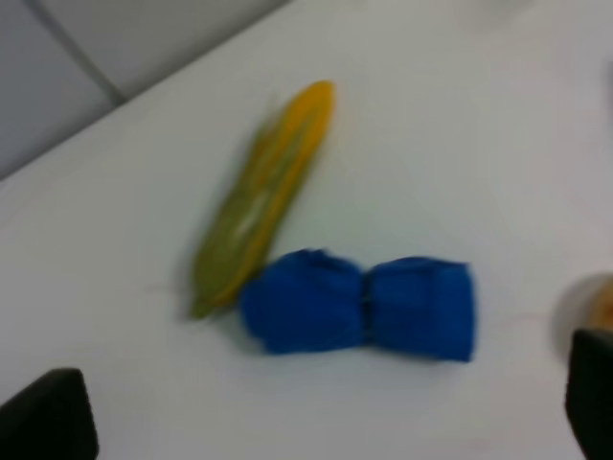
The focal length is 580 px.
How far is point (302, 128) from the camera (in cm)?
43.4
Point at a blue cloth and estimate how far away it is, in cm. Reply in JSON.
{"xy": [422, 297], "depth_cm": 38.4}
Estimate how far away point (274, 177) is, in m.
0.42
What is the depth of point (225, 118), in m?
0.50
